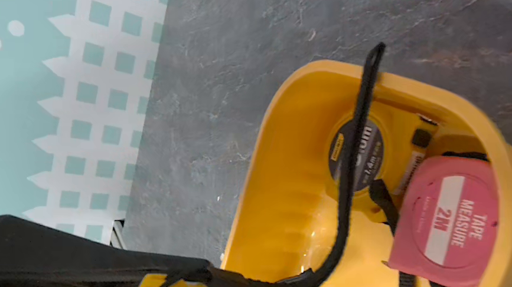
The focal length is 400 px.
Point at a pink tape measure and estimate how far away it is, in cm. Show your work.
Position in the image: (450, 207)
Endpoints: (434, 281), (464, 157)
Span in the image = sqrt((464 - 434)^2 + (281 - 157)^2) = 128 px
Actual span ≈ 5.7 cm
Depth = focal length * actual span / span in the image = 400 * 5.7 / 128 = 17.8 cm
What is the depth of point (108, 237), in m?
0.770
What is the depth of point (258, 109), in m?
0.385
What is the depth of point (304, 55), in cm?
33.4
